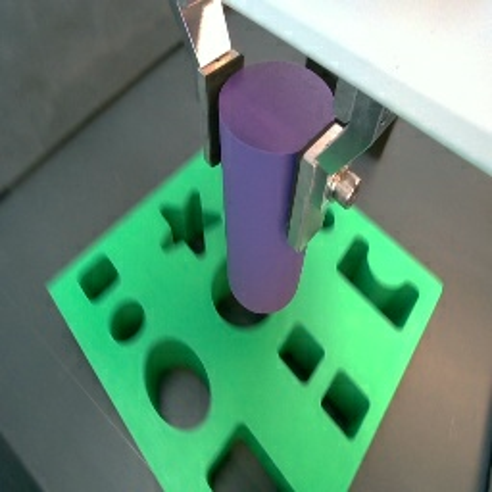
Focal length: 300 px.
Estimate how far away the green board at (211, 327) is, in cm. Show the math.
Real size ≈ 25.3 cm
Opposite edges: (73, 262), (384, 408)
Apparent size = √((384 − 73)² + (408 − 262)²) = 344 px
Depth = focal length × real size / apparent size = 300 × 25.3 / 344 = 22.1 cm
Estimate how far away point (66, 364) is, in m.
0.26
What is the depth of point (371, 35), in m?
0.07
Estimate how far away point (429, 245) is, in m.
0.33
